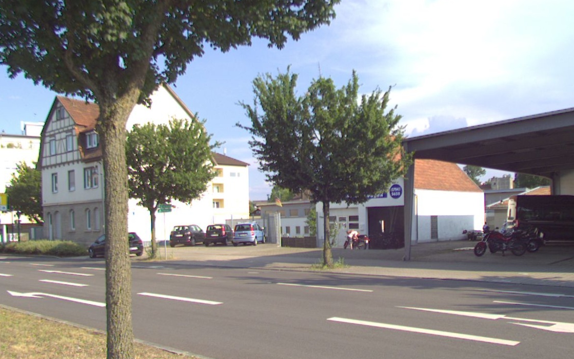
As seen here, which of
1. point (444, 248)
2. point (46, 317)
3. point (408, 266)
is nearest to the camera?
point (46, 317)

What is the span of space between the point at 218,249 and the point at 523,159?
19.5 meters

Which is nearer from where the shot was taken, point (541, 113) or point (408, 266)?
point (541, 113)

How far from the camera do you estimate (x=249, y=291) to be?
12.7 metres

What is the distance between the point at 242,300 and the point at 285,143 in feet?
30.1

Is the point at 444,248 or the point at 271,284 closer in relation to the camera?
the point at 271,284

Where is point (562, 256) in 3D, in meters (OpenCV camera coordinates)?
(11.38, 3.07, 20.43)

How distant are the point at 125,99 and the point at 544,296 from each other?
31.4 feet

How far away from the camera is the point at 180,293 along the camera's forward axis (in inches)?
498

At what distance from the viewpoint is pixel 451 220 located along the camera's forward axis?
115 feet

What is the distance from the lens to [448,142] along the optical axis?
19461 mm

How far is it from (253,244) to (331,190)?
16.1 m

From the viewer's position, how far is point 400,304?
985 centimetres

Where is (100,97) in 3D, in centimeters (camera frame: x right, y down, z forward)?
(-155, -65, 443)

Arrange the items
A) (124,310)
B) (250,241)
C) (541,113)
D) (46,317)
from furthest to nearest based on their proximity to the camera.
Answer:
(250,241), (541,113), (124,310), (46,317)

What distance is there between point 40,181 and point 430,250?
33.3 meters

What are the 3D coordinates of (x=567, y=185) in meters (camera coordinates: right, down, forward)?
(19.41, 0.41, 34.63)

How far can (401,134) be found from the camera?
18.7m

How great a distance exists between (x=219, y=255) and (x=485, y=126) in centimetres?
1678

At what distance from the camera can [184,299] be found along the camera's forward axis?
11314mm

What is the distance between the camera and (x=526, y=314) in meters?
8.30

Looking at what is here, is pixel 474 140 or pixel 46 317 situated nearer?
pixel 46 317

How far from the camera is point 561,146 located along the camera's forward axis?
956 inches
